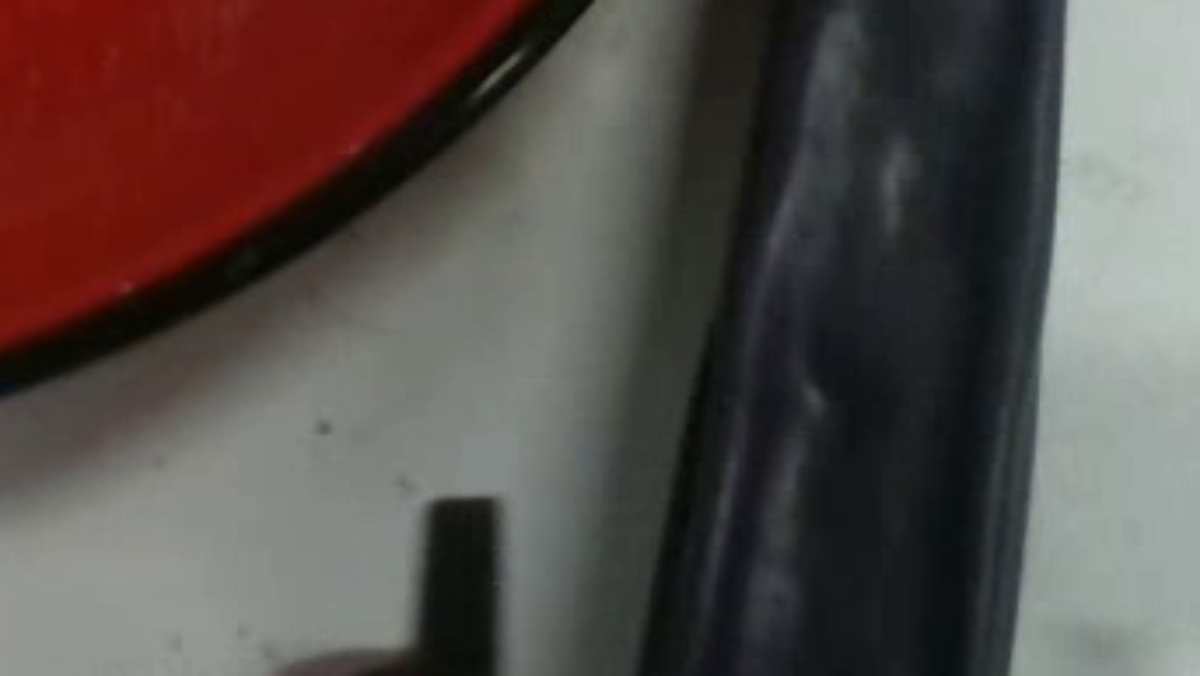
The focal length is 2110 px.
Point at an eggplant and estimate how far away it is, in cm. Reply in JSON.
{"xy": [890, 387], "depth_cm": 20.5}
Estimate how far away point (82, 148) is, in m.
0.238
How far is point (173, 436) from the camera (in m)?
0.233
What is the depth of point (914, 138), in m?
0.212
